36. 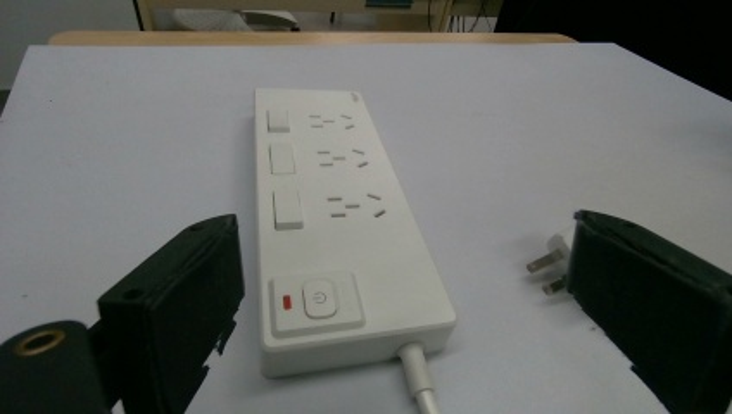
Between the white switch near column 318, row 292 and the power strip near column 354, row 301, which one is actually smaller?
white switch
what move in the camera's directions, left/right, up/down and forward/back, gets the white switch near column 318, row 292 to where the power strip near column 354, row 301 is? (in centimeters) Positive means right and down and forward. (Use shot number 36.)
[1.6, 0.4, 0.0]
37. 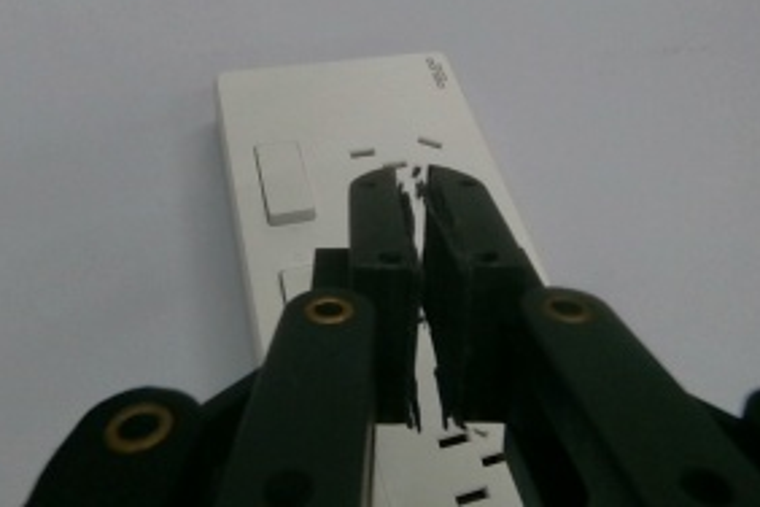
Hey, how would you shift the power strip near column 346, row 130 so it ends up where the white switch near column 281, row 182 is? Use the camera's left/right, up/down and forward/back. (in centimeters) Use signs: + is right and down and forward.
[-1.9, 1.7, -1.6]
